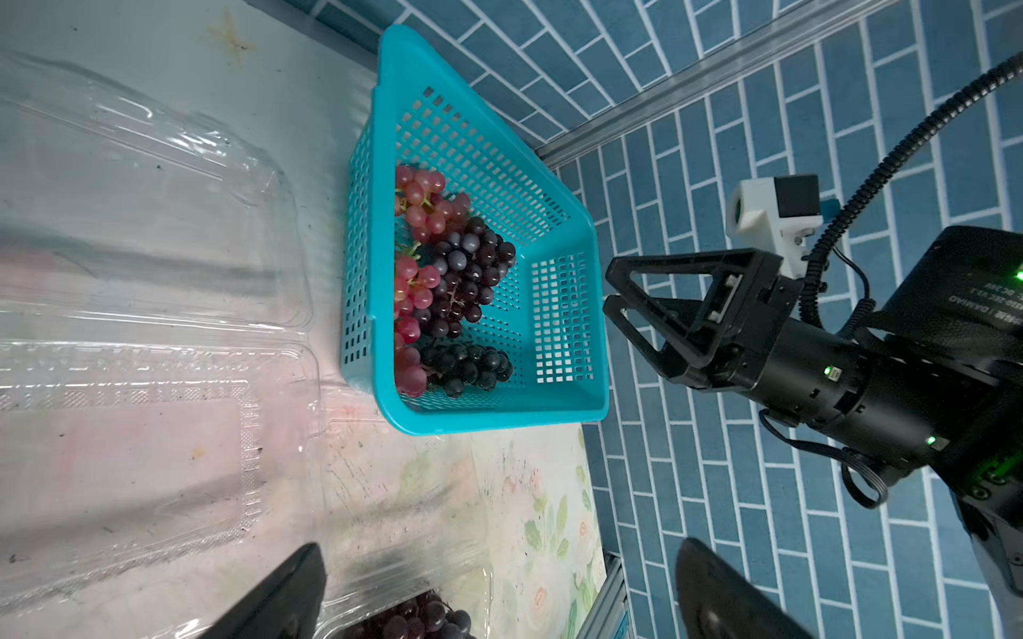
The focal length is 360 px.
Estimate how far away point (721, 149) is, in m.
0.52
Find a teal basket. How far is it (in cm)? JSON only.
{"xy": [431, 127], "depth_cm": 31.5}
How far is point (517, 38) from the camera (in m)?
0.40
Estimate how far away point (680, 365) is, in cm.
20.4
